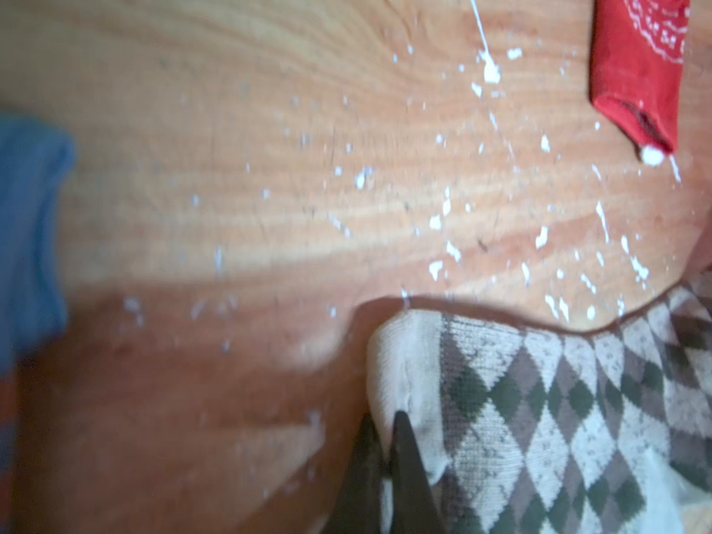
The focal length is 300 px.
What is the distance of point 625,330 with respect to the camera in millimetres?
151

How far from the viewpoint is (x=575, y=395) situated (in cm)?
13.0

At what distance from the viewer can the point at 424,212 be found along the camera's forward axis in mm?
110

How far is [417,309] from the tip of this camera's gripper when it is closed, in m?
0.037

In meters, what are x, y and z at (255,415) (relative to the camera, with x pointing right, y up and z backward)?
(-0.027, -0.038, -0.087)

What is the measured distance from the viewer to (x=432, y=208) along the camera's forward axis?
111 millimetres

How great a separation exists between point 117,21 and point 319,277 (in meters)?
0.080

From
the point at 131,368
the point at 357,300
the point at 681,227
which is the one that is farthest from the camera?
the point at 681,227

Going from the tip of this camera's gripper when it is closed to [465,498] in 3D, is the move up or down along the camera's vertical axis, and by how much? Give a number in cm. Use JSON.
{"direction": "down", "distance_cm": 2.7}

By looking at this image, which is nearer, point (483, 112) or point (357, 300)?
point (357, 300)

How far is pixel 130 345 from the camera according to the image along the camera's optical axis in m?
0.078

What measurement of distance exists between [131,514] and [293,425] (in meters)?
0.038

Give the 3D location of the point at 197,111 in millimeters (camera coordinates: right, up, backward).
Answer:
(-43, 40, -85)

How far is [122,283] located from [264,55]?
0.234ft

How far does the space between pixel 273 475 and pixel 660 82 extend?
0.902 ft

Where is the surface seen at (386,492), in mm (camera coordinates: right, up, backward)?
(8, -53, -76)

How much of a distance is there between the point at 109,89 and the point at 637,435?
25.1 cm

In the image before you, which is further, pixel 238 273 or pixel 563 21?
pixel 563 21

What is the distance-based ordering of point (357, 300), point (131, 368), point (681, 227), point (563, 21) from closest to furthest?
point (131, 368)
point (357, 300)
point (563, 21)
point (681, 227)

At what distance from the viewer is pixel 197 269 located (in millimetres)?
84

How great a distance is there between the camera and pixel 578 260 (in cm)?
14.2

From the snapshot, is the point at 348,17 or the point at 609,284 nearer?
the point at 348,17

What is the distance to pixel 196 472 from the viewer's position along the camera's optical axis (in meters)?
0.082

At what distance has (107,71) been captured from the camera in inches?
3.10

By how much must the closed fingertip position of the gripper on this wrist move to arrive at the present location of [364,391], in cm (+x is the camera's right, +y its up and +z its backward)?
(-0.6, 1.0, -0.3)

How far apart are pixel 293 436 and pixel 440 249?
7.6cm

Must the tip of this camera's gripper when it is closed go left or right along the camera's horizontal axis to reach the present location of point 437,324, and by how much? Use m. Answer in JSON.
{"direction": "right", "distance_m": 0.021}
